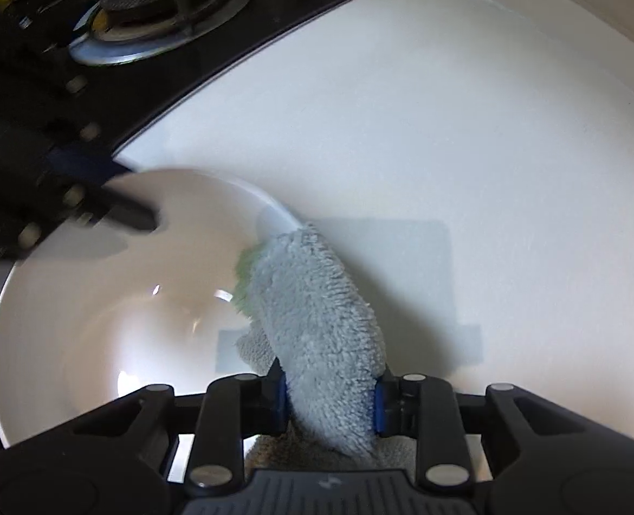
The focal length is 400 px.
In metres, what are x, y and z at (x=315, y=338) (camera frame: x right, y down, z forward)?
(-0.001, 0.023, 0.111)

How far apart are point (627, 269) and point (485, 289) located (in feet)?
0.447

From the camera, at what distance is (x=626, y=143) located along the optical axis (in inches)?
11.88

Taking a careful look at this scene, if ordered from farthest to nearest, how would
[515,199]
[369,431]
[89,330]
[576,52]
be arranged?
[576,52] → [515,199] → [89,330] → [369,431]

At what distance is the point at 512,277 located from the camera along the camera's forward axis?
25.4cm

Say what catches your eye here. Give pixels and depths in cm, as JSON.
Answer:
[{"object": "white countertop", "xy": [448, 140], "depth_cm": 30.2}, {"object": "black gas hob", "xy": [167, 4], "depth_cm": 35.6}]

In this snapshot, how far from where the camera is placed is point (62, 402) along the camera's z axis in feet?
0.641

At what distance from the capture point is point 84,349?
0.709ft

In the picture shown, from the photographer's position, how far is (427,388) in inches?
3.42

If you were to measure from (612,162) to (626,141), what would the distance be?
0.047 metres

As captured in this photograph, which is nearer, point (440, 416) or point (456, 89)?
point (440, 416)

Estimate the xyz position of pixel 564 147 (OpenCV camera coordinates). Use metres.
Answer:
(0.220, -0.099, 0.298)

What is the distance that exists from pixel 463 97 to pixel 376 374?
304 millimetres

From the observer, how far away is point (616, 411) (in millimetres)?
209

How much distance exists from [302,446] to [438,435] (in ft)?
0.148

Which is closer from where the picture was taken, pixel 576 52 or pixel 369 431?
pixel 369 431

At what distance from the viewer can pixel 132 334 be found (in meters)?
0.230

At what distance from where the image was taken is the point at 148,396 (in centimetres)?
8.0
